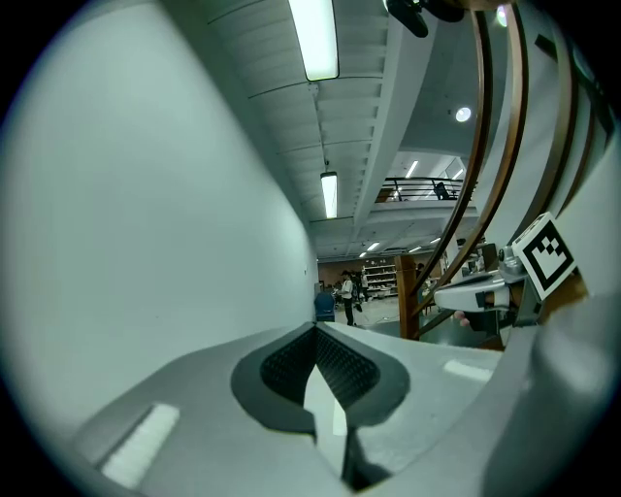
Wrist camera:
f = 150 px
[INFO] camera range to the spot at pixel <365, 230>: 4.29 metres
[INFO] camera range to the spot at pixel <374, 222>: 3.26 metres
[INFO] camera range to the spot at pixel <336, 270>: 5.09 metres
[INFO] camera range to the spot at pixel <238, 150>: 0.80 metres
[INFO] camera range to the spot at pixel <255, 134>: 1.03 metres
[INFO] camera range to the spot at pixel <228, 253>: 0.69 metres
